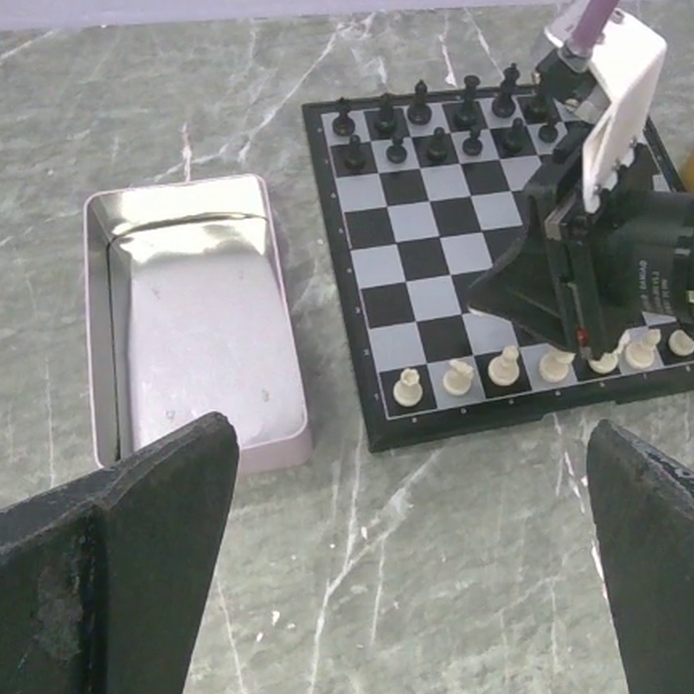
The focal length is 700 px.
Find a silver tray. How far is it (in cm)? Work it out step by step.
Location: (187, 307)
Edges: (89, 342), (289, 318)
Span in the image = sqrt((289 - 89)^2 + (342 - 318)^2) = 201 px
Physical span: about 12.3 cm
Distance from the camera = focal length * physical span / span in the image = 700 * 12.3 / 201 = 42.8 cm
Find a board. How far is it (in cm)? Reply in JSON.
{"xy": [418, 216], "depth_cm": 50.5}
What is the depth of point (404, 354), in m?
0.453
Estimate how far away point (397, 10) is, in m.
0.628
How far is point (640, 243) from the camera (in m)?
0.305
